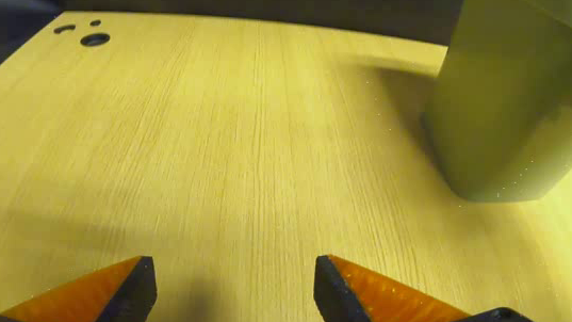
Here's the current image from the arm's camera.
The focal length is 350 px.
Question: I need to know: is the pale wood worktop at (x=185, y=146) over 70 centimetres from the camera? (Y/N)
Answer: N

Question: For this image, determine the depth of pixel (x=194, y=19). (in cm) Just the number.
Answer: 60.2

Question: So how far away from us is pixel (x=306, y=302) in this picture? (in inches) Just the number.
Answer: 10.2

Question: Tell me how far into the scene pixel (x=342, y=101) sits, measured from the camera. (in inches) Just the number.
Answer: 18.7

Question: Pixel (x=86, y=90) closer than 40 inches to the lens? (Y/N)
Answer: Y

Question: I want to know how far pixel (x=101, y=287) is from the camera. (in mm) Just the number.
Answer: 113

